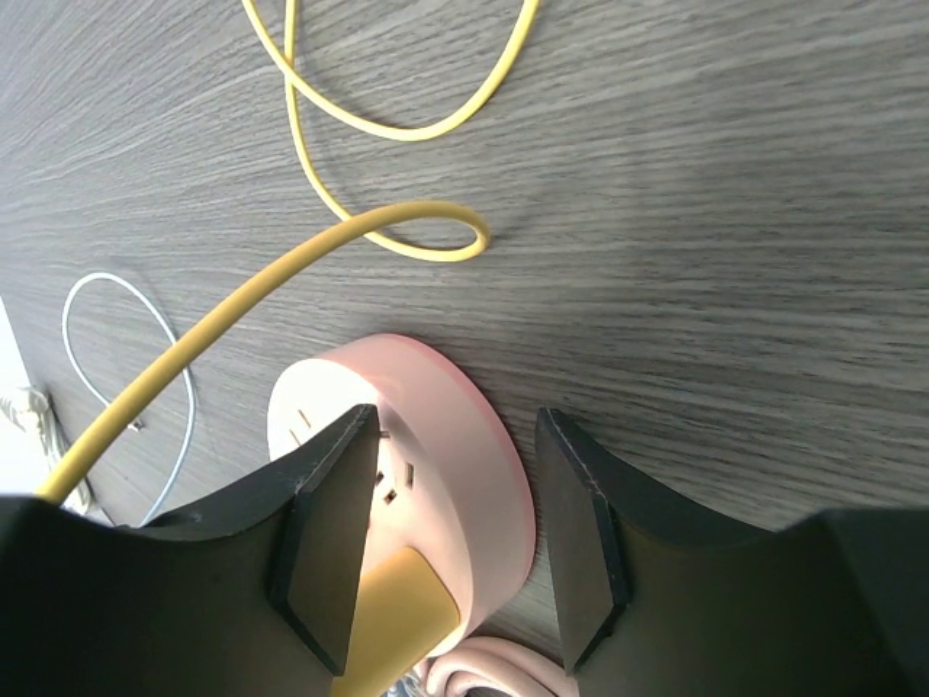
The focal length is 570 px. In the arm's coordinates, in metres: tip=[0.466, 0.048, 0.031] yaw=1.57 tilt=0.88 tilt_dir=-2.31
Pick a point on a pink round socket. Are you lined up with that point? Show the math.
Pink round socket: pixel (453, 500)
Spot straight below the gripper: (455, 416)
Gap right in the picture ≈ 0.009 m
Gap up in the picture ≈ -0.016 m
Picture right, in the arm's axes = (cos(yaw), sin(yaw)) = (cos(1.57), sin(1.57)) = (0.001, 1.000)
Picture up, in the arm's axes = (-sin(yaw), cos(yaw)) = (-1.000, 0.001)
Move = gap right × picture right + gap up × picture up = 0.009 × (0.001, 1.000) + (-0.016) × (-1.000, 0.001) = (0.016, 0.009) m
New position = tip + move = (0.466, 0.048) + (0.016, 0.009) = (0.482, 0.057) m
Length of the move = √(0.016² + 0.009²) = 0.018 m
Lined up (within 0.02 m)? 0.018 < 0.02, so yes
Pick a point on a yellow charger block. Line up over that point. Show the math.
Yellow charger block: pixel (404, 610)
Spot straight below the gripper: (455, 416)
Gap right in the picture ≈ 0.004 m
Gap up in the picture ≈ -0.045 m
Picture right, in the arm's axes = (cos(yaw), sin(yaw)) = (cos(1.57), sin(1.57)) = (0.001, 1.000)
Picture up, in the arm's axes = (-sin(yaw), cos(yaw)) = (-1.000, 0.001)
Move = gap right × picture right + gap up × picture up = 0.004 × (0.001, 1.000) + (-0.045) × (-1.000, 0.001) = (0.045, 0.004) m
New position = tip + move = (0.466, 0.048) + (0.045, 0.004) = (0.511, 0.052) m
Length of the move = √(0.045² + 0.004²) = 0.045 m
Lined up already (within 0.02 m)? 0.045 ≥ 0.02, so no
